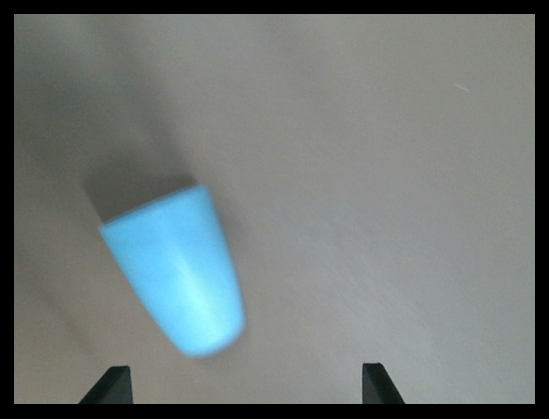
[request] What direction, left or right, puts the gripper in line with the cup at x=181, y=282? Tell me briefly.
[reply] It's left for the cup at x=181, y=282.
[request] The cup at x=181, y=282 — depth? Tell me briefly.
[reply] The camera is 0.25 meters from the cup at x=181, y=282.
